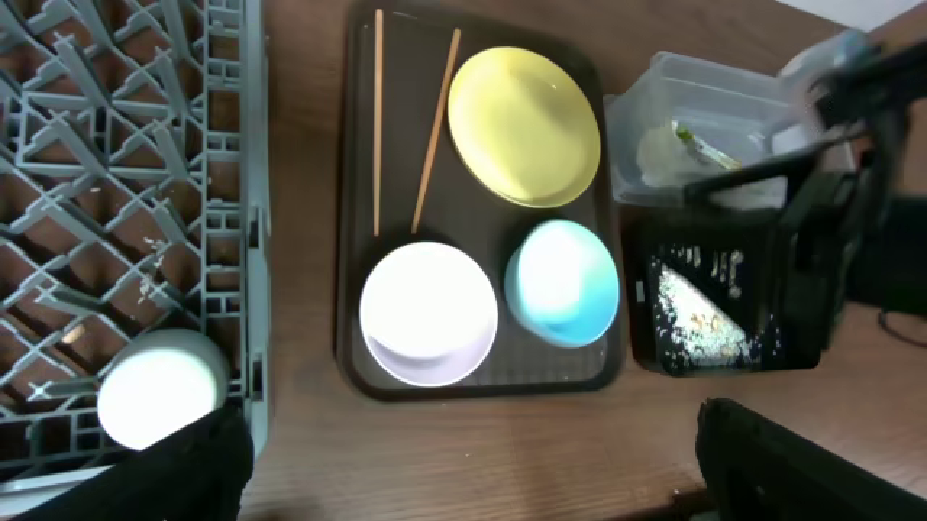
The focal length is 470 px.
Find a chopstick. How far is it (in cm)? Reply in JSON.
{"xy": [455, 41], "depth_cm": 50.8}
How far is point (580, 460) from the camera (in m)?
0.472
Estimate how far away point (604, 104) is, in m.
0.575
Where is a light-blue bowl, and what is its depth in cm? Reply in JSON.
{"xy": [561, 274], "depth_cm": 49.1}
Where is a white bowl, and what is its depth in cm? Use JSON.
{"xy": [429, 308], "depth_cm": 43.2}
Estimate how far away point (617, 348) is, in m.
0.512
